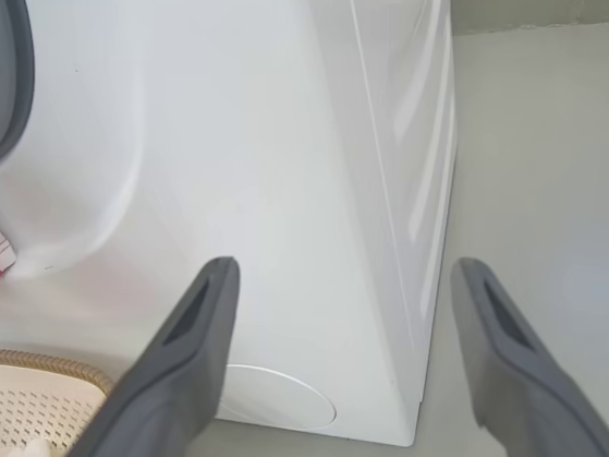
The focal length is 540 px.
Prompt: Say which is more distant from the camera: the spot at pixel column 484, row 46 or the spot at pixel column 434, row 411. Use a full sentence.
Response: Comparing the spot at pixel column 484, row 46 with the spot at pixel column 434, row 411, the object at greater depth is the spot at pixel column 484, row 46.

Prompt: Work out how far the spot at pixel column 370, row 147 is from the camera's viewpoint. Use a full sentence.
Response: The z-distance from the camera to the spot at pixel column 370, row 147 is 0.251 meters.

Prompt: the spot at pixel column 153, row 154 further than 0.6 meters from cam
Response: no

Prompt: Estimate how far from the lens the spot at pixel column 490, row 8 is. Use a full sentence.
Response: The camera is separated from the spot at pixel column 490, row 8 by 0.796 meters.

